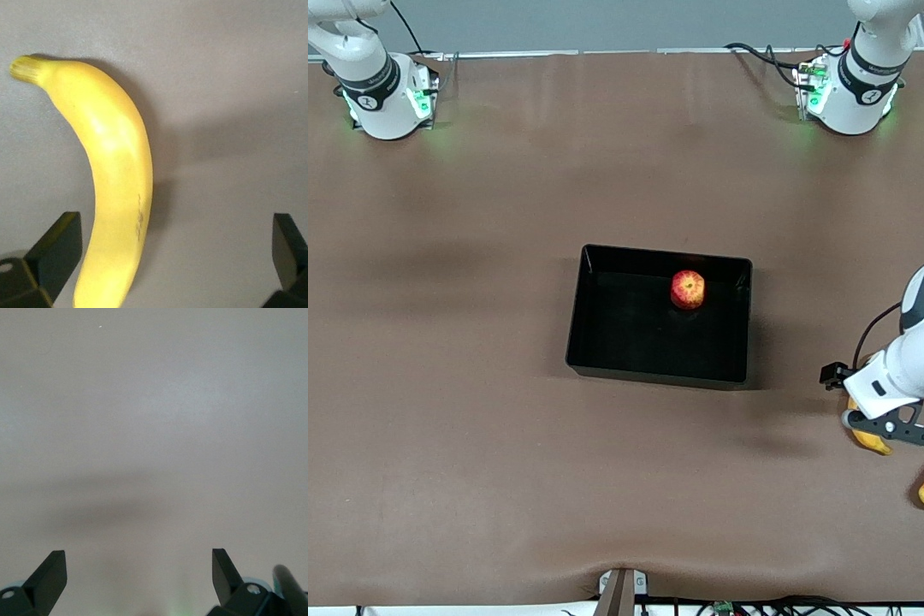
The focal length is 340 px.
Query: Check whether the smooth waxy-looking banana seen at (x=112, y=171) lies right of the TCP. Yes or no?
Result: no
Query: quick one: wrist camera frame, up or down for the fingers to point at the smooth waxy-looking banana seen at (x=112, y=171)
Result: up
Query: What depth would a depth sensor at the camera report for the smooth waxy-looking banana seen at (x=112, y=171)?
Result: approx. 20.1cm
